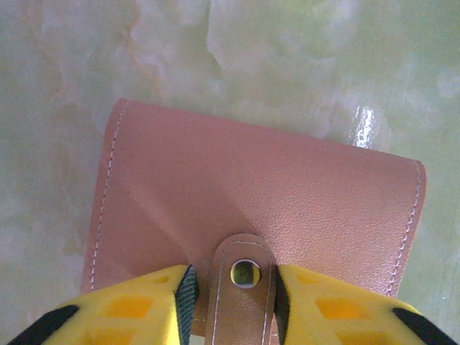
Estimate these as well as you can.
Q1. Give a pixel on a metal snap, and its distance along the optical axis in cm.
A1. 246,273, 8.6cm

Q2. For the TCP to reach the card holder located at 259,194, what translation is needed in the TCP frame? I need it in cm. Number only. Count right and down and forward as positive.
A2. (+0.8, -2.3, +0.6)

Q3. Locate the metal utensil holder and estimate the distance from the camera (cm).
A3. no metal utensil holder visible

